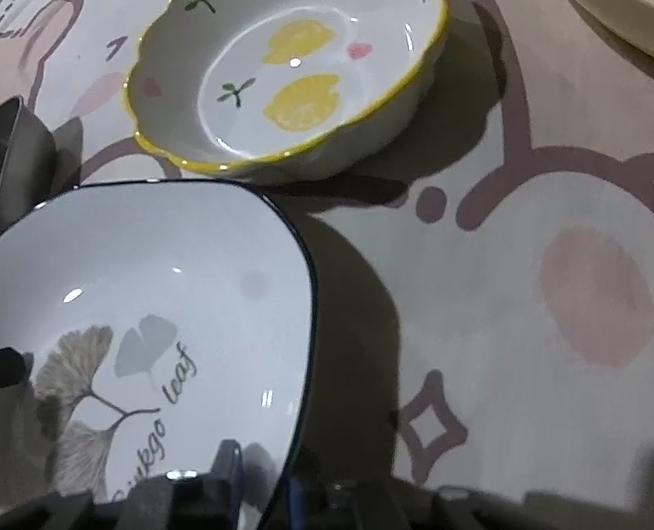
The distance between the lens and the point at (148, 15) is 304 millimeters.
Between the point at (523, 507) and the point at (529, 285), the greater distance from the camera belongs to the point at (529, 285).
Of the pair the point at (493, 397) and the point at (599, 47), the one farther out is the point at (599, 47).
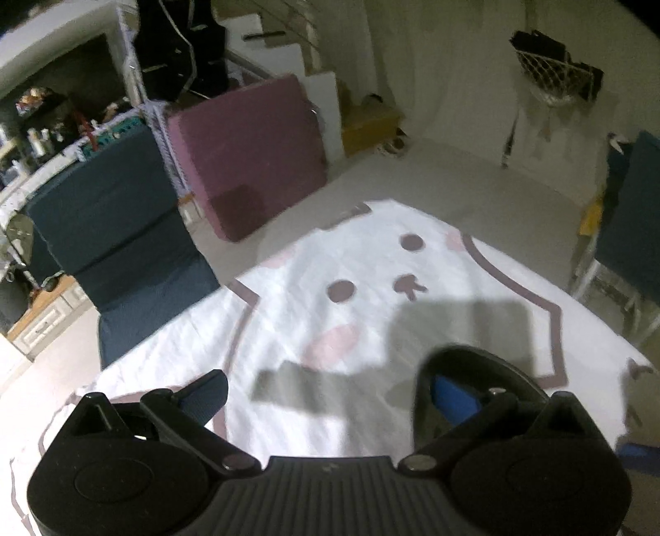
The distance between the lens and the point at (140, 175) is 603 millimeters.
Between the point at (519, 249) and the point at (479, 286), the greater distance from the camera belongs to the point at (519, 249).
Of the pair the point at (90, 222) and the point at (521, 319), the one farther out is the point at (90, 222).
